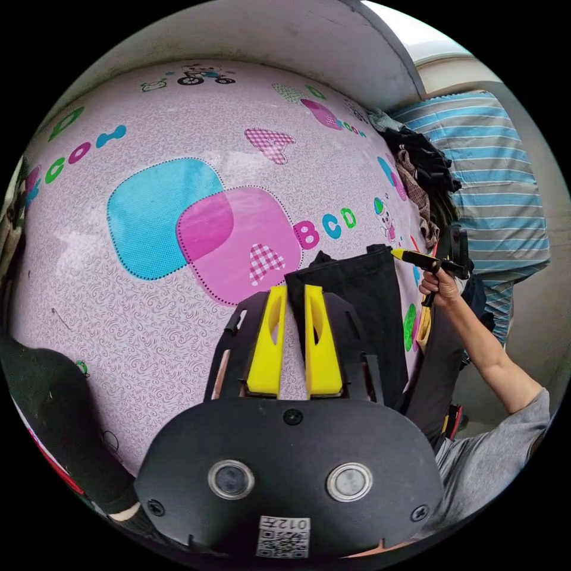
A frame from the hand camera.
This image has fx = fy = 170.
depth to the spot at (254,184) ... 190 mm
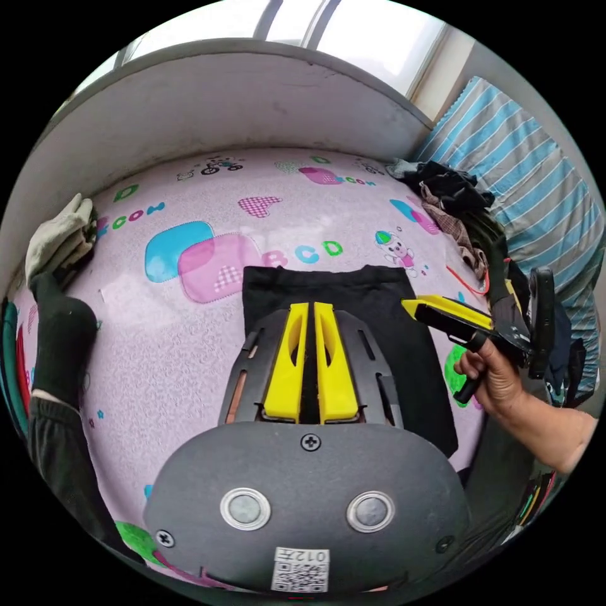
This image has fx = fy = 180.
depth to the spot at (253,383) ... 70 mm
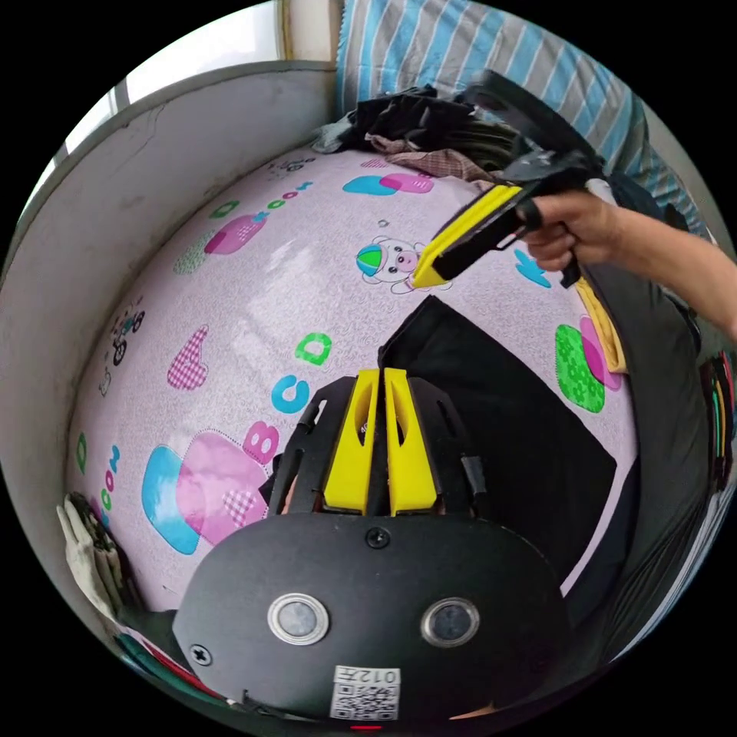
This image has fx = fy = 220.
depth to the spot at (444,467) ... 70 mm
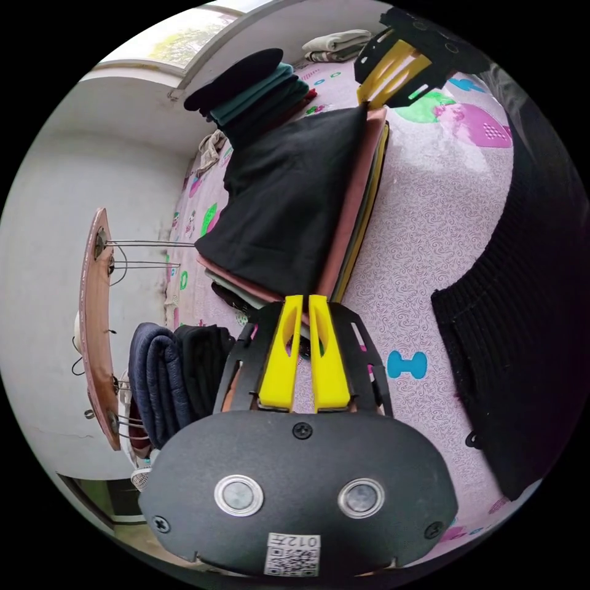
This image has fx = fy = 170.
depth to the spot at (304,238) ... 165 mm
